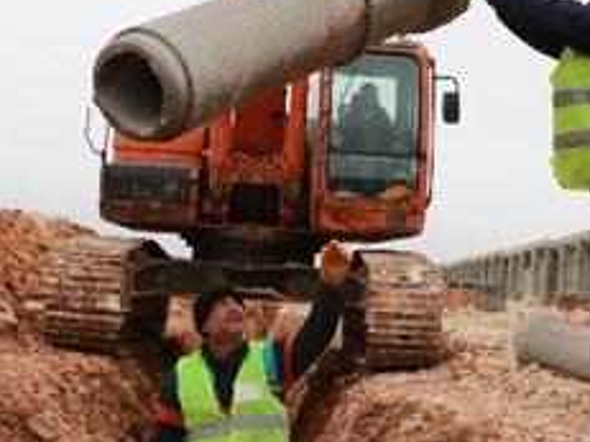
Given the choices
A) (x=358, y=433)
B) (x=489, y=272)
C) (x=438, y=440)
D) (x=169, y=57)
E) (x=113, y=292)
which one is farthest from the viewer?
(x=489, y=272)

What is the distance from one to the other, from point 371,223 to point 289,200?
0.77 metres

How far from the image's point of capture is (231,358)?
223 inches

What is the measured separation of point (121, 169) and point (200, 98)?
21.0ft

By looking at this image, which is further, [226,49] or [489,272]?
[489,272]

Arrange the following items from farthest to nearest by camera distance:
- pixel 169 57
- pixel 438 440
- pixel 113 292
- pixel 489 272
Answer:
pixel 489 272, pixel 113 292, pixel 438 440, pixel 169 57

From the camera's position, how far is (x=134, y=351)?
38.1 ft

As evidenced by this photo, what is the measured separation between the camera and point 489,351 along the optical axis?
11.6 meters

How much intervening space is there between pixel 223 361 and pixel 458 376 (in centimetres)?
442

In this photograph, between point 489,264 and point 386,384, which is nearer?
point 386,384

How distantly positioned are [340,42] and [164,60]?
87cm

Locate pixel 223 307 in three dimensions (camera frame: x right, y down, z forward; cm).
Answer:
(-30, 37, 568)

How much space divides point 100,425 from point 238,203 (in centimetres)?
248

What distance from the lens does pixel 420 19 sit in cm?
545

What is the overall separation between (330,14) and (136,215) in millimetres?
6294

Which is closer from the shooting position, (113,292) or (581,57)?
(581,57)

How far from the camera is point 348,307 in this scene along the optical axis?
10682mm

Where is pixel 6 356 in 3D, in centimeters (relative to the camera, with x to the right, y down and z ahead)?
(-199, 94, 933)

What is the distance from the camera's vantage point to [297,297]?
36.3ft

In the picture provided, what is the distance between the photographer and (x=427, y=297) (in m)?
10.4

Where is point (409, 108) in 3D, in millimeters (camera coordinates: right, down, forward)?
(978, -955, 11107)

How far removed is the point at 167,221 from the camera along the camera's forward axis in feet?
36.3

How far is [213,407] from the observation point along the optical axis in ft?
18.2
